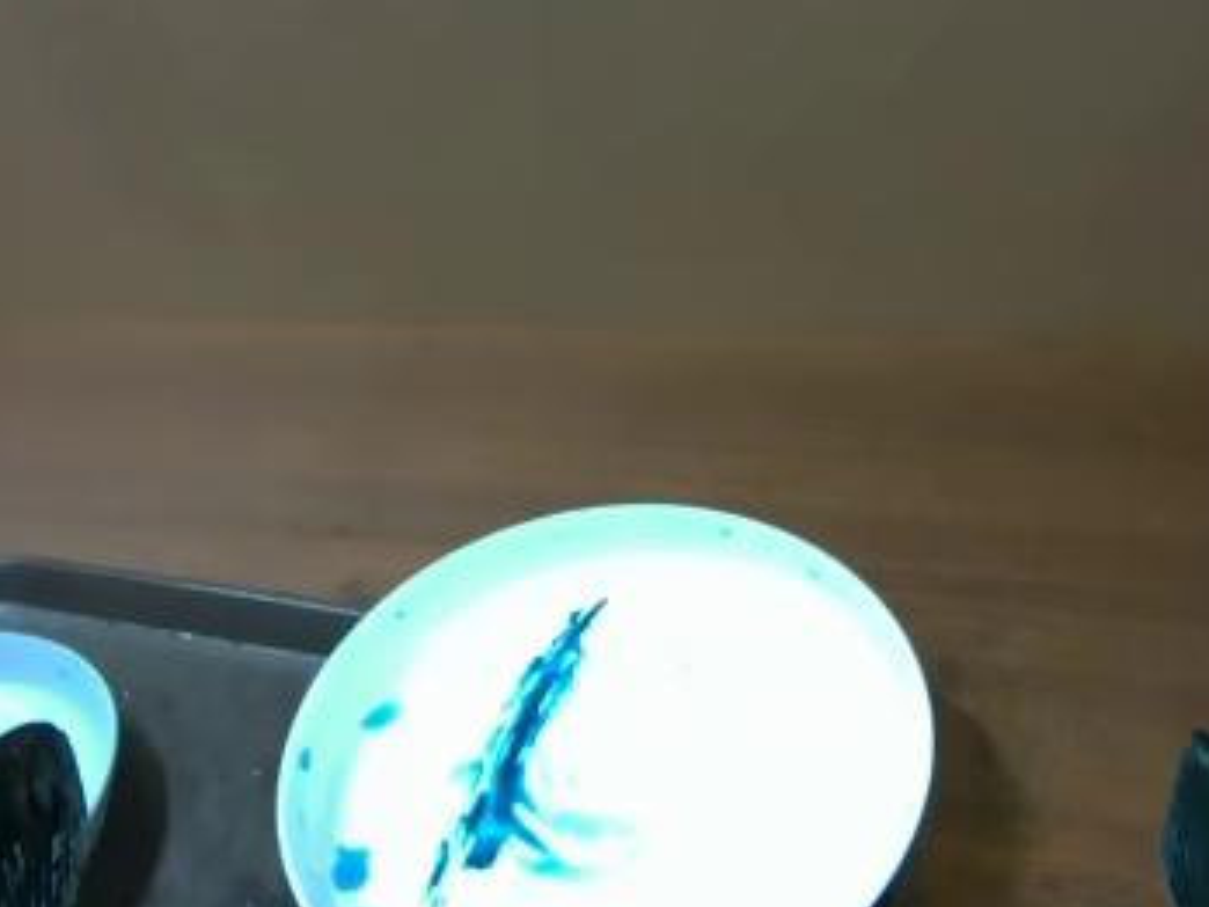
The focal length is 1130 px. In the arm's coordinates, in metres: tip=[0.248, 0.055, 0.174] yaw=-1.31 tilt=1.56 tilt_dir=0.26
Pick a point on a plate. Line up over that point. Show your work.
Plate: pixel (609, 759)
Going straight down, the gripper lands: below the picture
Offset right in the picture ≈ -0.021 m
Offset up in the picture ≈ 0.180 m
Picture right, in the arm's axes = (cos(yaw), sin(yaw)) = (cos(-1.31), sin(-1.31)) = (0.258, -0.966)
Picture up, in the arm's axes = (-sin(yaw), cos(yaw)) = (0.966, 0.258)
Move = offset right × picture right + offset up × picture up = -0.021 × (0.258, -0.966) + 0.180 × (0.966, 0.258) = (0.168, 0.067) m
Target = tip + move = (0.248, 0.055) + (0.168, 0.067) = (0.416, 0.122) m
Distance to move = √(0.168² + 0.067²) = 0.181 m
Lined up to begin with (within 0.02 m)? 0.181 ≥ 0.02, so no
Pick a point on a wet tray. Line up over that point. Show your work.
Wet tray: pixel (206, 651)
Going straight down, the gripper lands: below the picture
Offset right in the picture ≈ -0.174 m
Offset up in the picture ≈ 0.259 m
Picture right, in the arm's axes = (cos(yaw), sin(yaw)) = (cos(-1.31), sin(-1.31)) = (0.258, -0.966)
Picture up, in the arm's axes = (-sin(yaw), cos(yaw)) = (0.966, 0.258)
Move = offset right × picture right + offset up × picture up = -0.174 × (0.258, -0.966) + 0.259 × (0.966, 0.258) = (0.205, 0.235) m
Target = tip + move = (0.248, 0.055) + (0.205, 0.235) = (0.453, 0.290) m
Distance to move = √(0.205² + 0.235²) = 0.312 m
Lined up to begin with (within 0.02 m)? 0.312 ≥ 0.02, so no
